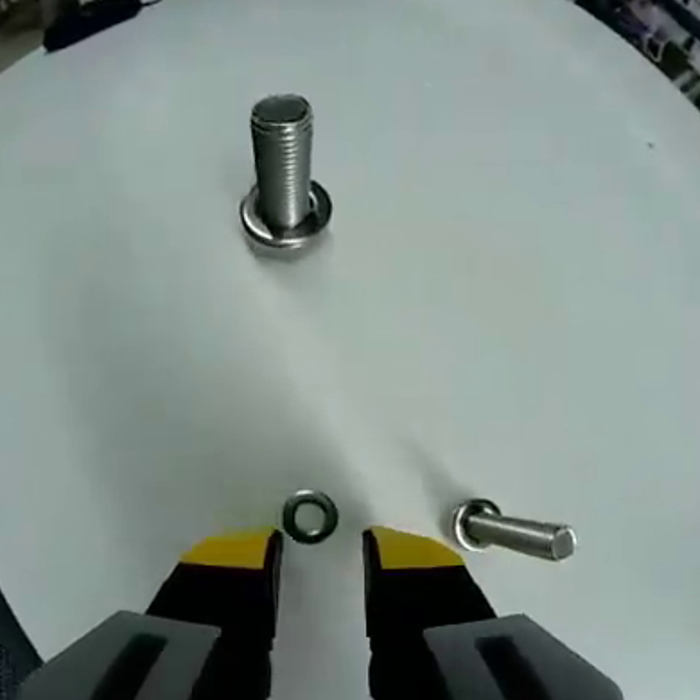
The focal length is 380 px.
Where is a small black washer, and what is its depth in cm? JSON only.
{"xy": [307, 498], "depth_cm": 12.6}
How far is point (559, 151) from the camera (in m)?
0.185
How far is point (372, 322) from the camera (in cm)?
14.5
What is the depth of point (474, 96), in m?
0.195
